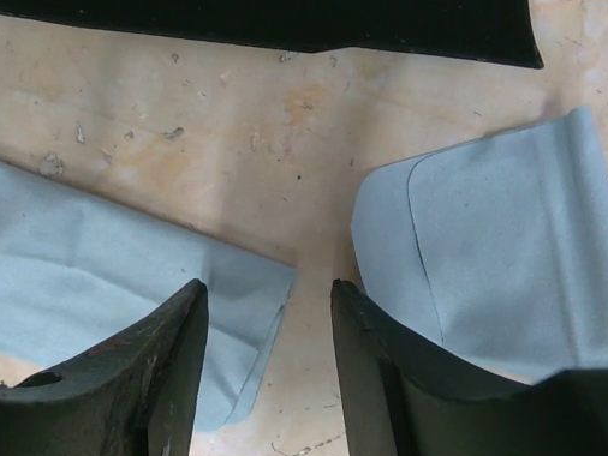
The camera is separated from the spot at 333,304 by 14.8 centimetres.
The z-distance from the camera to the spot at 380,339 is 9.6 centimetres.
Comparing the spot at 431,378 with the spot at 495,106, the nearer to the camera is the spot at 431,378.
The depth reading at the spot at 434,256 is 14.6 centimetres.
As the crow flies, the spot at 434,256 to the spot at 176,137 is 8.8 centimetres.
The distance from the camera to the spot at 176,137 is 14.6 centimetres.
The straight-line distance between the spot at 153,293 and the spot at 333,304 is 6.0 centimetres.
